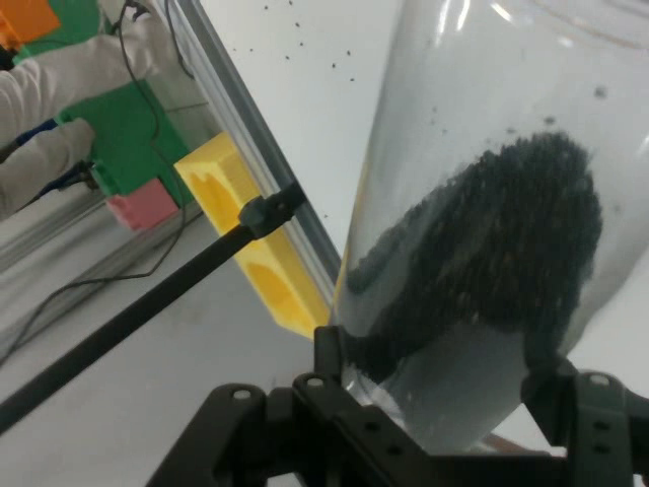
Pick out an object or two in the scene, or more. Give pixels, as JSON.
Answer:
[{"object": "dark seeds", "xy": [496, 244]}, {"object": "jar", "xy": [507, 203]}]

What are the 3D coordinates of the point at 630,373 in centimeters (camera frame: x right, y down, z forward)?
(19.4, 8.3, 39.4)

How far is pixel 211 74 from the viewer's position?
2.225 feet

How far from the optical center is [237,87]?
0.68 m

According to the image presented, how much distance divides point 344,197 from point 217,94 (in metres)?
0.25

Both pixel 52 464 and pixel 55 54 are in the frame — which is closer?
pixel 52 464

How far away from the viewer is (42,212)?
3761 millimetres

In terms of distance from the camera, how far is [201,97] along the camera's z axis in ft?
6.78

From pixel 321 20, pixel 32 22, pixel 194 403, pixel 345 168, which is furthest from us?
pixel 32 22

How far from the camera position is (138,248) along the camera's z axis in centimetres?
236.7

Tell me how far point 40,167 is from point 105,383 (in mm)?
716

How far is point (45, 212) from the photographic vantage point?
12.285 feet

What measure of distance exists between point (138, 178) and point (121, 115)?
0.24 m

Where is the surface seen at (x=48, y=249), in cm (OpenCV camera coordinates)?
(-142.4, 2.8, 318.9)

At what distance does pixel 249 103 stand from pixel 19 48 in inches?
67.03

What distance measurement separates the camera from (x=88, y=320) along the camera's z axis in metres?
2.09

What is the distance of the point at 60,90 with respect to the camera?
1.68m

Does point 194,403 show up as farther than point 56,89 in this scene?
No
